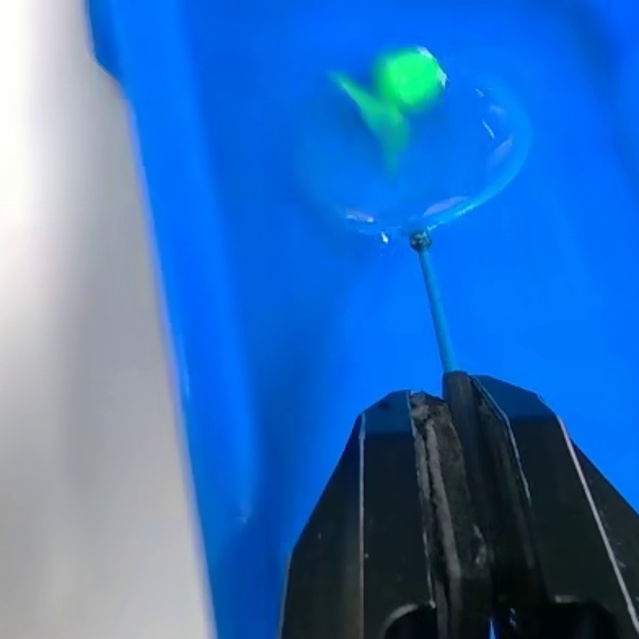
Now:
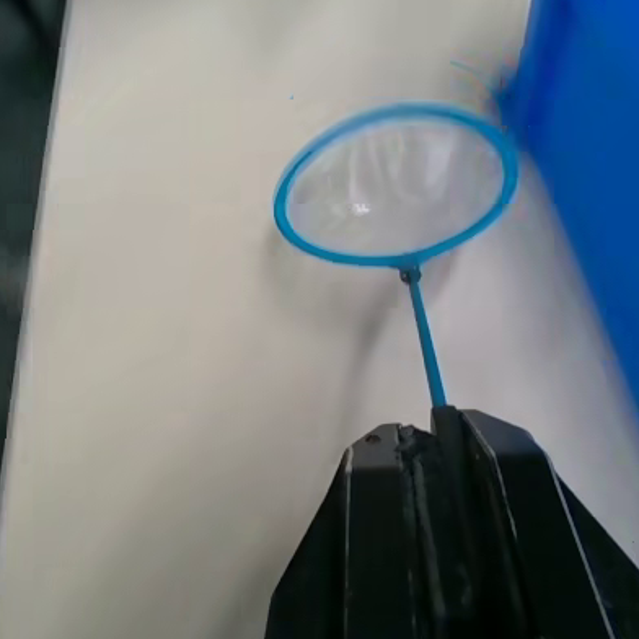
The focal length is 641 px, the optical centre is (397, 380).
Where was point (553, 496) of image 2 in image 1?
on the gripper
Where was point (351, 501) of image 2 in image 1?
on the gripper
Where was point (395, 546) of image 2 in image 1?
on the gripper
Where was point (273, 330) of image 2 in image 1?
out of view
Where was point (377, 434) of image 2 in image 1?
on the gripper
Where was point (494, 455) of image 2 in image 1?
on the gripper
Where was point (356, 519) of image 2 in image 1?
on the gripper
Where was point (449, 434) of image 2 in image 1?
on the gripper
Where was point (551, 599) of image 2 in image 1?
on the gripper
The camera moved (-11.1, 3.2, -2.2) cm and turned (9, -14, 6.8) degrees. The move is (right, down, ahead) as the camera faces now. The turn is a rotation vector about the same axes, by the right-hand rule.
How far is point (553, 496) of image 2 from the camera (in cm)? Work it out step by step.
In image 1: it moves with the camera, so can't triangulate
Depth by eye: about 6.9 cm
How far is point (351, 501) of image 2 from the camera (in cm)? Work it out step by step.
In image 1: it moves with the camera, so can't triangulate
Depth by eye: about 6.9 cm
